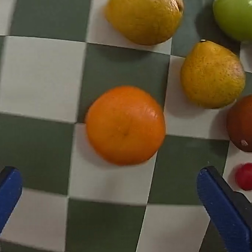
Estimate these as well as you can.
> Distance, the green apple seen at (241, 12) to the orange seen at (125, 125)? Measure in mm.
136 mm
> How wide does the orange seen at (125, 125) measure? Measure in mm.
64 mm
